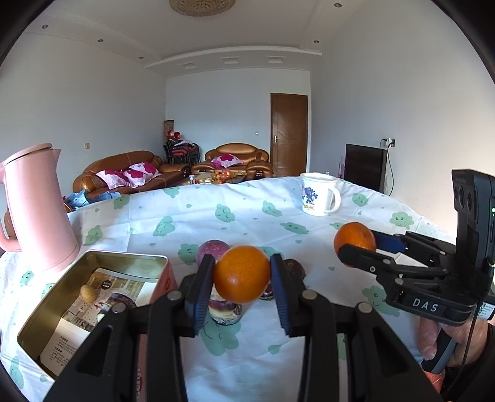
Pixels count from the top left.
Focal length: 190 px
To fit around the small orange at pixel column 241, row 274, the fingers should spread 3 centimetres.
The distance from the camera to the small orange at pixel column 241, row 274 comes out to 10 centimetres.
